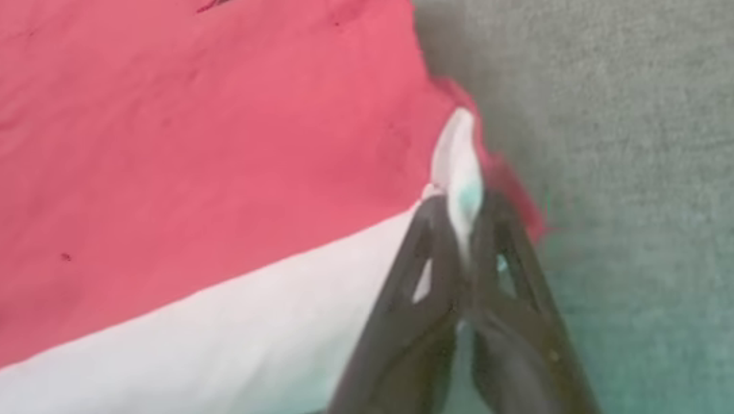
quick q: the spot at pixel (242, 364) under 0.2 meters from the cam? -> Yes.
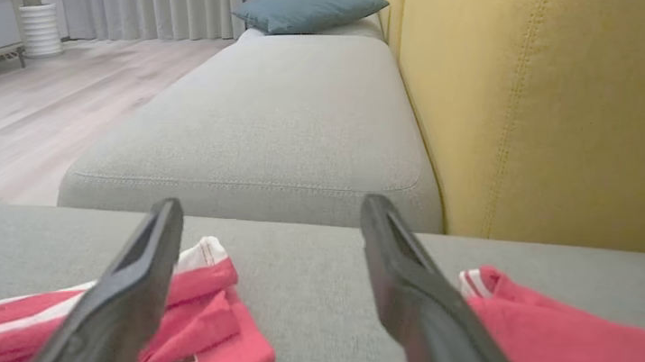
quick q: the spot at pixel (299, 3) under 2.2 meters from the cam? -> Yes.
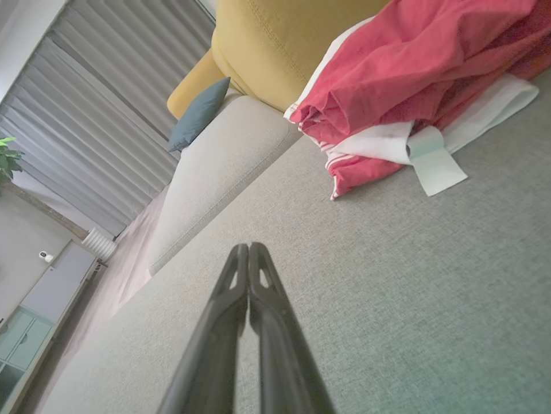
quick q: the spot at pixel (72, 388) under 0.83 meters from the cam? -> Yes.
